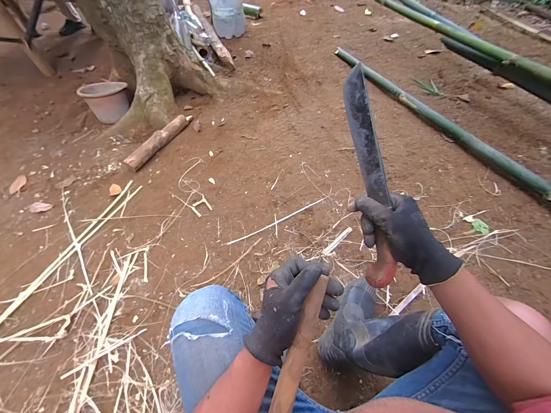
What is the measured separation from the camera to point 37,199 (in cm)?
118.1

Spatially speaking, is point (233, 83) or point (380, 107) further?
point (233, 83)

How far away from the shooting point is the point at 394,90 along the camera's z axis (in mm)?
1323

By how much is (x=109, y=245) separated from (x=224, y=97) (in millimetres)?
1081

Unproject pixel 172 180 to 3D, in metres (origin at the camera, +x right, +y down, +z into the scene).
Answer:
(-0.503, -0.126, 1.185)

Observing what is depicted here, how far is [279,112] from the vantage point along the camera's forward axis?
4.597ft

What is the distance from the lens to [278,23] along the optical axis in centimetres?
201.6

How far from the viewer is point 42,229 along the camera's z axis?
1.066 meters

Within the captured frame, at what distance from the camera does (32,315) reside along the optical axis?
2.777ft

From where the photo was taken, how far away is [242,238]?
0.946 metres

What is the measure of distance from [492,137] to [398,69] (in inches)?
28.24

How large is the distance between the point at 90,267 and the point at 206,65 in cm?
129.6

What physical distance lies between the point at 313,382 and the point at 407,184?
78.8 centimetres

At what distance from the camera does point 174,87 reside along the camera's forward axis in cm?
159.8

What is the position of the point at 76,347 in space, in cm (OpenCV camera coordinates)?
(-61.9, 44.0, 75.7)

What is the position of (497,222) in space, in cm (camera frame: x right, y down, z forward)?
(77.7, 5.6, 85.3)

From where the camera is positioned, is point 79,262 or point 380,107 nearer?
point 79,262

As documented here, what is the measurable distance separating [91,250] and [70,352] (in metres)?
0.361

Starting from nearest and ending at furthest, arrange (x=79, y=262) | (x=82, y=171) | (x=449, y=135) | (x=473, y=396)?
(x=473, y=396) → (x=79, y=262) → (x=449, y=135) → (x=82, y=171)

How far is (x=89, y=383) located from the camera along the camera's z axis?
706mm

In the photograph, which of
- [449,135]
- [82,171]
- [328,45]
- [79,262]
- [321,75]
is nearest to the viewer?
[79,262]

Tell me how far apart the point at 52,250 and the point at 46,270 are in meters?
0.101

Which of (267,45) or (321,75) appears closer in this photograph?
(321,75)
